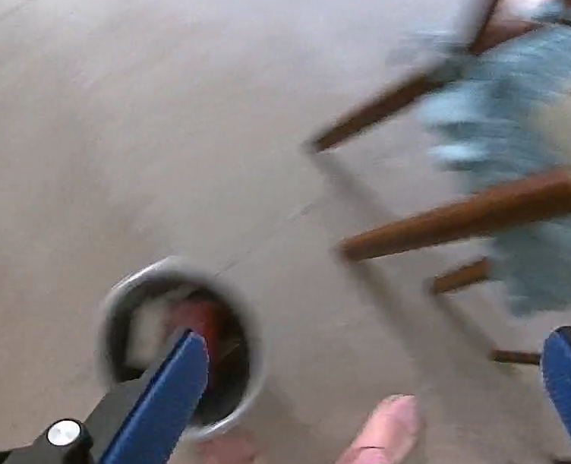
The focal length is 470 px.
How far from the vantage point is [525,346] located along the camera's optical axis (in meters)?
0.957

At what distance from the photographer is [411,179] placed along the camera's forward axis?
0.984 meters

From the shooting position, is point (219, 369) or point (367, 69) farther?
point (367, 69)

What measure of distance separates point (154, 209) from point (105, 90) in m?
0.276

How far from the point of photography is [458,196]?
3.289 ft

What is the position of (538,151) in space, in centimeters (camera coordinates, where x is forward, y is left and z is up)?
(52.5, -31.6, 10.3)

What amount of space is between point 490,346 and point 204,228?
654 millimetres

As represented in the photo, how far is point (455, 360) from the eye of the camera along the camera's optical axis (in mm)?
918

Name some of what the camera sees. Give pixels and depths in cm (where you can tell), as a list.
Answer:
- grey round trash bin [251,342]: 62.8 cm
- wooden chair [449,214]
- blue cloth [539,121]

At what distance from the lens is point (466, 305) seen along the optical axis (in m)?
0.948

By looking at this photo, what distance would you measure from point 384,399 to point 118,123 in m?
0.755

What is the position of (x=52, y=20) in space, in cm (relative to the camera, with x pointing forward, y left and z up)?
(89.3, 55.0, 45.9)

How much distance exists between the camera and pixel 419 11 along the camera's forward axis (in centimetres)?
109.0

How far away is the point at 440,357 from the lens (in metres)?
0.914

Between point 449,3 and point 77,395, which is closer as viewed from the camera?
point 77,395

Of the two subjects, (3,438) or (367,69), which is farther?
(367,69)

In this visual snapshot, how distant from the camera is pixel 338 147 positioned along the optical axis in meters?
0.964

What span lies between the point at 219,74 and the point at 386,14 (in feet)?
1.492
